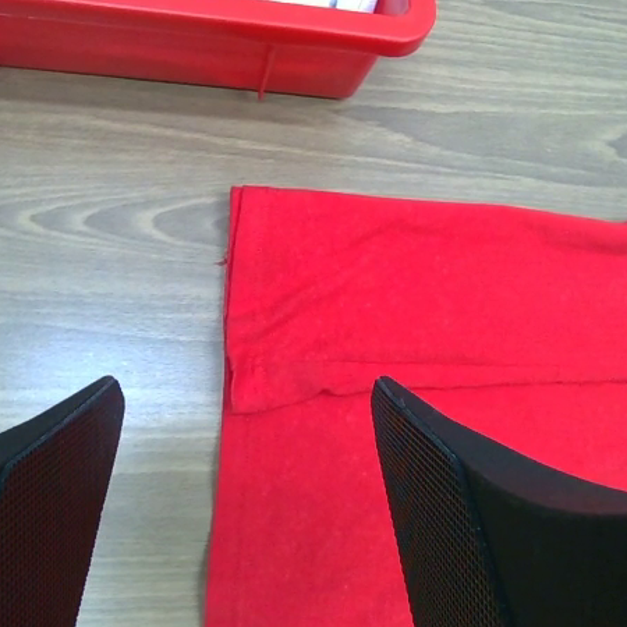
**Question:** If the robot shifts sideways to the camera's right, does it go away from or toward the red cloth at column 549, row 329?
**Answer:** toward

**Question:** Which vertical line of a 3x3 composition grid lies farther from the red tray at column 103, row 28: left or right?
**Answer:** right

